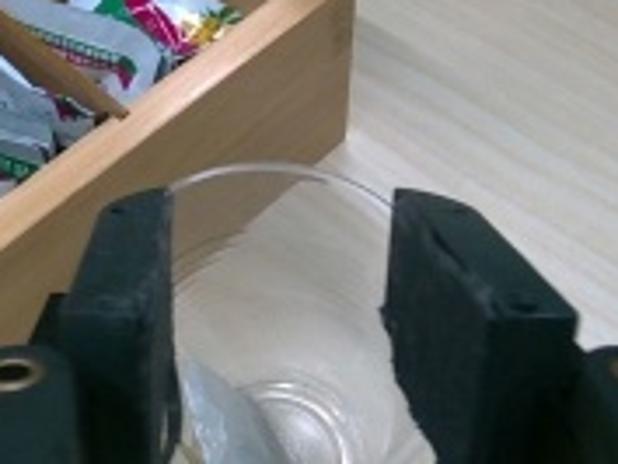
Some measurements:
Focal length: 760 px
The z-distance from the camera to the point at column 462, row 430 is 8.3 centimeters.
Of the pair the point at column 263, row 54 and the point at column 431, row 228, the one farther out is the point at column 263, row 54.
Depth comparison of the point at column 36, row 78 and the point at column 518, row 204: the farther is the point at column 518, row 204.
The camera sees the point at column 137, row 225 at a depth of 9.2 centimeters.
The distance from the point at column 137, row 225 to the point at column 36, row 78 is 13.8 centimeters.
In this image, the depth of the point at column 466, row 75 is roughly 30.0 centimeters.
